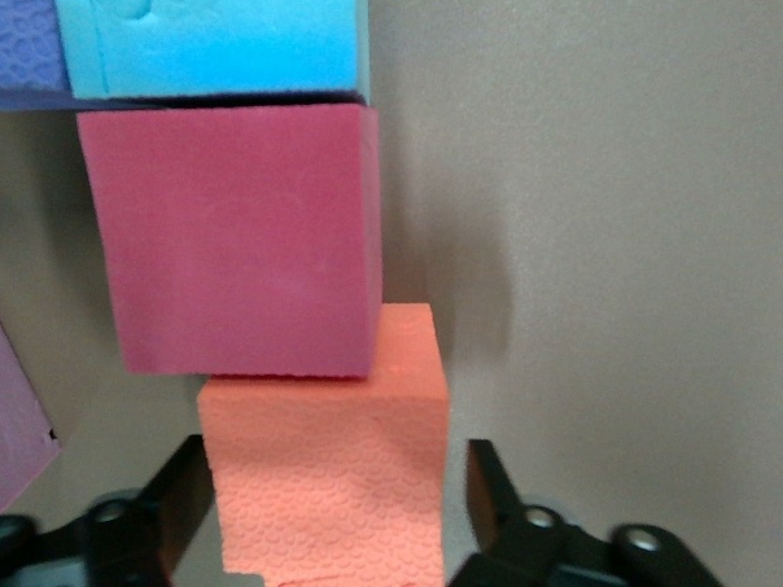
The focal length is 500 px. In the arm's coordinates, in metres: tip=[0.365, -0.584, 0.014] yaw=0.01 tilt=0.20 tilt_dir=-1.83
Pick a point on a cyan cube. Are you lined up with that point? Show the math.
Cyan cube: pixel (206, 23)
Going straight down, the gripper lands at: (340, 471)
Offset right in the image ≈ -0.017 m
Offset up in the image ≈ 0.126 m
Image right, in the arm's axes = (cos(yaw), sin(yaw)) = (cos(0.01), sin(0.01)) = (1.000, 0.010)
Image up, in the arm's axes = (-sin(yaw), cos(yaw)) = (-0.010, 1.000)
Move = offset right × image right + offset up × image up = -0.017 × (1.000, 0.010) + 0.126 × (-0.010, 1.000) = (-0.018, 0.126) m
Goal = tip + move = (0.365, -0.584) + (-0.018, 0.126) = (0.347, -0.458) m
Distance to move = √((-0.018)² + 0.126²) = 0.127 m
Lined up (within 0.02 m)? 0.127 ≥ 0.02, so no
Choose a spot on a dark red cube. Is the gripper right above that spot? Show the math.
Dark red cube: pixel (233, 232)
Going straight down, the gripper lands at: (340, 471)
Offset right in the image ≈ -0.014 m
Offset up in the image ≈ 0.086 m
Image right, in the arm's axes = (cos(yaw), sin(yaw)) = (cos(0.01), sin(0.01)) = (1.000, 0.010)
Image up, in the arm's axes = (-sin(yaw), cos(yaw)) = (-0.010, 1.000)
Move = offset right × image right + offset up × image up = -0.014 × (1.000, 0.010) + 0.086 × (-0.010, 1.000) = (-0.015, 0.086) m
Goal = tip + move = (0.365, -0.584) + (-0.015, 0.086) = (0.350, -0.498) m
Distance to move = √((-0.015)² + 0.086²) = 0.087 m
Lined up (within 0.02 m)? 0.087 ≥ 0.02, so no
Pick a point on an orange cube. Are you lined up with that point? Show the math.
Orange cube: pixel (329, 456)
Going straight down, the gripper lands at: (340, 471)
Offset right in the image ≈ 0.003 m
Offset up in the image ≈ 0.032 m
Image right, in the arm's axes = (cos(yaw), sin(yaw)) = (cos(0.01), sin(0.01)) = (1.000, 0.010)
Image up, in the arm's axes = (-sin(yaw), cos(yaw)) = (-0.010, 1.000)
Move = offset right × image right + offset up × image up = 0.003 × (1.000, 0.010) + 0.032 × (-0.010, 1.000) = (0.003, 0.032) m
Goal = tip + move = (0.365, -0.584) + (0.003, 0.032) = (0.368, -0.552) m
Distance to move = √(0.003² + 0.032²) = 0.032 m
Lined up (within 0.02 m)? 0.032 ≥ 0.02, so no
